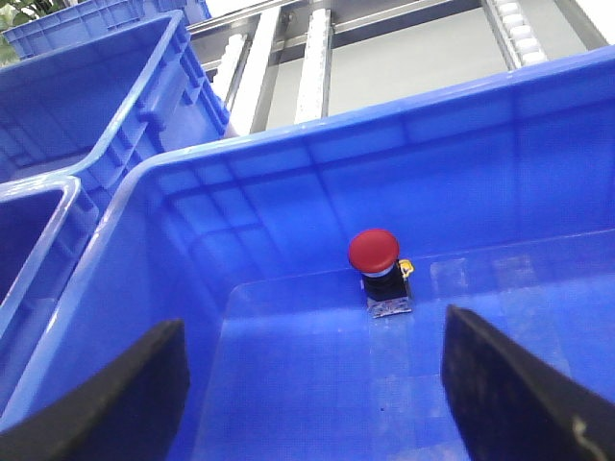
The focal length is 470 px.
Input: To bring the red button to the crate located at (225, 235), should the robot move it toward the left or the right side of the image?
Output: Left
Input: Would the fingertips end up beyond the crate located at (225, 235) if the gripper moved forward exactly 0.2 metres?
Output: Nope
